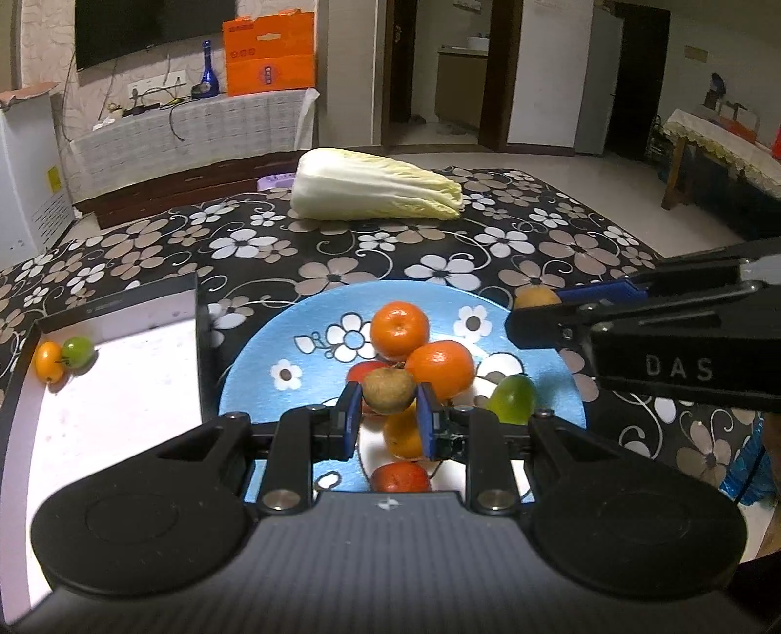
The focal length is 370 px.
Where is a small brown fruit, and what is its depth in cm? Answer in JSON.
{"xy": [389, 388], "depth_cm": 15.0}
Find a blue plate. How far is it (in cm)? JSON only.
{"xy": [297, 362], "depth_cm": 23.7}
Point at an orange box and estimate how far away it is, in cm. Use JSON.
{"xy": [288, 71], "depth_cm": 135.7}
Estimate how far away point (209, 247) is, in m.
0.375
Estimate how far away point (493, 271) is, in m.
0.356
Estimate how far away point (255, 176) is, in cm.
159.9
